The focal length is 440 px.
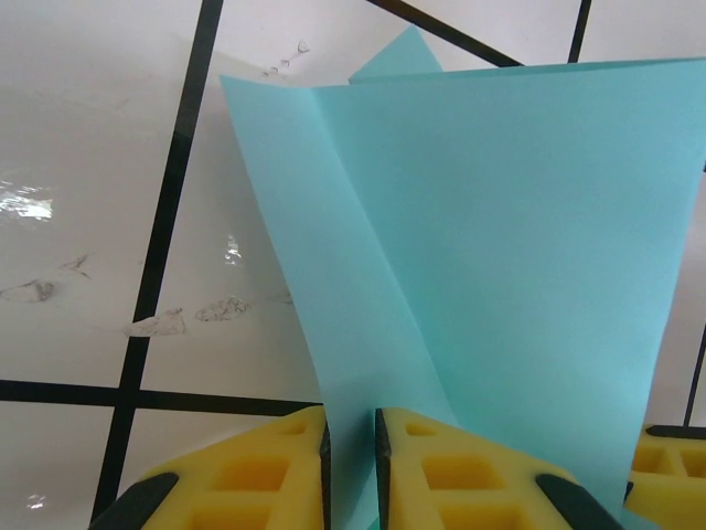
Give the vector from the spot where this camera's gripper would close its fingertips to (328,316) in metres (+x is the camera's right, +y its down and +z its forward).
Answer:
(-0.007, -0.023, 0.007)

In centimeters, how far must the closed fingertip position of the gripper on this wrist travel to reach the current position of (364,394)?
0.9

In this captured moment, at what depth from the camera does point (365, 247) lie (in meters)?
0.106

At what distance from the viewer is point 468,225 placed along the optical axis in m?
0.108

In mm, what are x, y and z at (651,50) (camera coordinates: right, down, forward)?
(99, -71, 142)

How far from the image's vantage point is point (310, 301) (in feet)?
0.330

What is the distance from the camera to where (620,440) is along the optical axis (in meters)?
0.119

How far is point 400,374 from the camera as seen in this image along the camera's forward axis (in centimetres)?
10.8

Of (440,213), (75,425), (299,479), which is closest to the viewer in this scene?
(299,479)

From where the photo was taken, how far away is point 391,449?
72mm

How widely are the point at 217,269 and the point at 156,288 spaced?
0.013 meters

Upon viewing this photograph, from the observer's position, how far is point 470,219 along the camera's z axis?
107 millimetres

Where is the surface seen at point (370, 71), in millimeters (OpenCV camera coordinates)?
(5, -47, 104)

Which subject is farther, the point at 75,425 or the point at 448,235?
the point at 448,235

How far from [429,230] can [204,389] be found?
6.4 centimetres

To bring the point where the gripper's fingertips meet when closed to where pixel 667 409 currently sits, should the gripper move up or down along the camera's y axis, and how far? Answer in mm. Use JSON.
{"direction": "down", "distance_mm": 20}

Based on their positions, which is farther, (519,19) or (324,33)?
(519,19)

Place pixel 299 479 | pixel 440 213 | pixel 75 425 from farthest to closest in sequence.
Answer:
1. pixel 440 213
2. pixel 75 425
3. pixel 299 479

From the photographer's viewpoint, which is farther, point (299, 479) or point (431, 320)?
point (431, 320)

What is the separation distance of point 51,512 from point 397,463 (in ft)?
0.235

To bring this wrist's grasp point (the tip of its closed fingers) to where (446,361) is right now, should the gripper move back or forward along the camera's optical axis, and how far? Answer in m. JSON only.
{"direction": "forward", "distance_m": 0.023}

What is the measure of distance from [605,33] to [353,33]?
8.6 cm

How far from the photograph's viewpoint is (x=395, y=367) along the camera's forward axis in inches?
4.23

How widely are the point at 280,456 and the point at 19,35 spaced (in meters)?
0.086

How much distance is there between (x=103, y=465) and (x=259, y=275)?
1.98 inches

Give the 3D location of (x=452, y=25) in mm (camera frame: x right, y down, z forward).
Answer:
(26, -62, 111)

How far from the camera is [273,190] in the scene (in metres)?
0.096
